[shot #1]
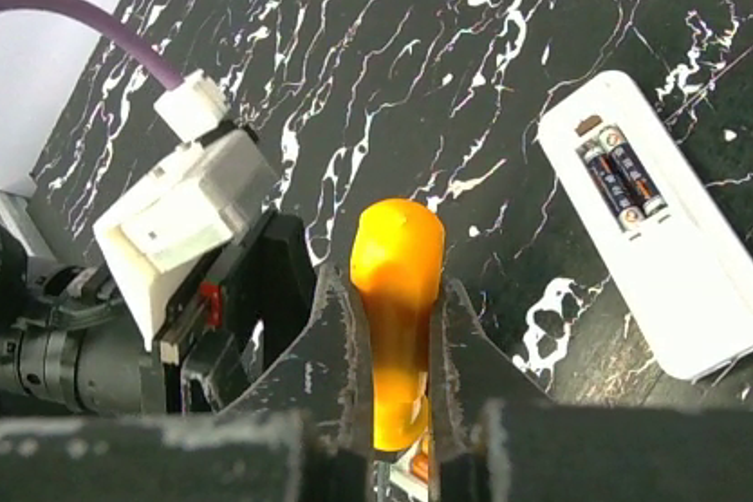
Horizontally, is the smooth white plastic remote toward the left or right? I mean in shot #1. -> right
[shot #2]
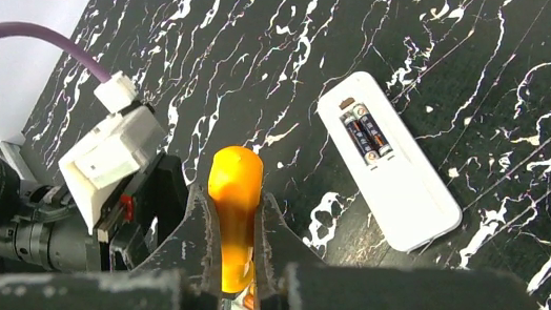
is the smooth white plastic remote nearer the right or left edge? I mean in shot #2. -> right
